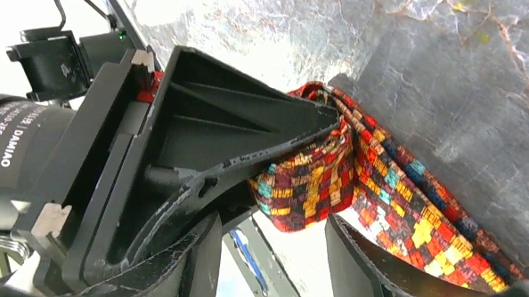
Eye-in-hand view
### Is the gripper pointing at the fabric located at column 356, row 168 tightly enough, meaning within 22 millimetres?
no

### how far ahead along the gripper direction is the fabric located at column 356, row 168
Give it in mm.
29

